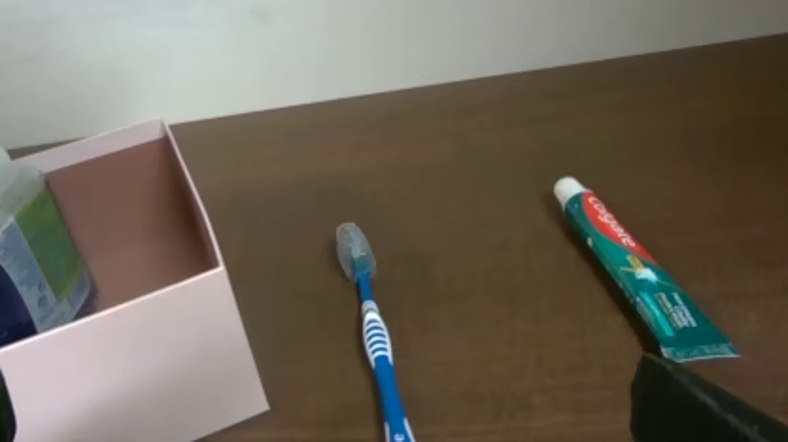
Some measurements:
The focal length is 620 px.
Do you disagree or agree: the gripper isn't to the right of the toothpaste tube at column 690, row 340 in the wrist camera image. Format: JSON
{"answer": "agree"}
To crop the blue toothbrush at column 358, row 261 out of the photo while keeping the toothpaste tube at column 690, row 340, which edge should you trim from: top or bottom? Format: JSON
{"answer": "top"}
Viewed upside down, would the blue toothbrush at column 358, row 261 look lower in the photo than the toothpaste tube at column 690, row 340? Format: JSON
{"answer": "yes"}
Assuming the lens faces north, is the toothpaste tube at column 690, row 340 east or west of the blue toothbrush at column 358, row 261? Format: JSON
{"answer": "east"}
